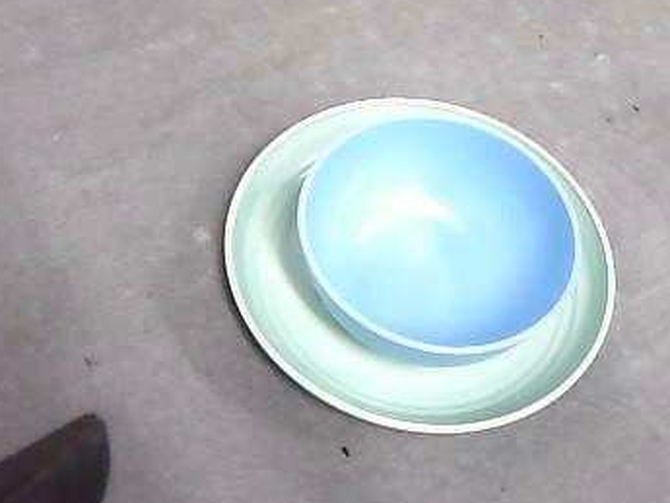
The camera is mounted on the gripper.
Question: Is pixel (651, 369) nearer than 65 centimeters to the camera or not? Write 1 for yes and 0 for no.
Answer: 1

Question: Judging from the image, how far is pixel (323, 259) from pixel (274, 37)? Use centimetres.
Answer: 18 centimeters

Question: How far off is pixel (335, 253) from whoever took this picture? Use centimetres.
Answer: 45 centimeters

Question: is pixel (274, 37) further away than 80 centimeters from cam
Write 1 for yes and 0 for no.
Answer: 0

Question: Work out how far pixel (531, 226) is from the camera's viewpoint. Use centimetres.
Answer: 45 centimeters

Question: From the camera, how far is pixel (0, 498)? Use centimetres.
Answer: 10 centimeters

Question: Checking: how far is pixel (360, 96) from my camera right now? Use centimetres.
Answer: 53 centimeters

